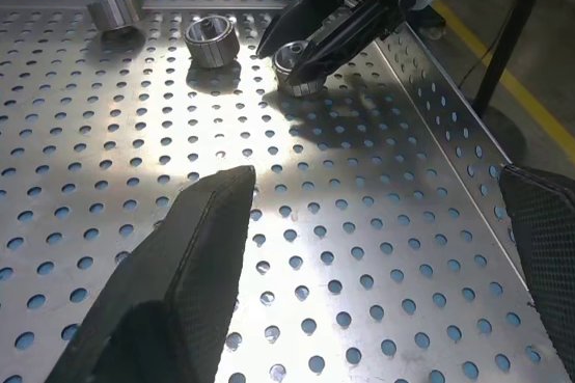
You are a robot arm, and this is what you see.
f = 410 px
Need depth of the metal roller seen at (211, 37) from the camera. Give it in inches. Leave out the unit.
11.4
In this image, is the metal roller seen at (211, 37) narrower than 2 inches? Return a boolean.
True
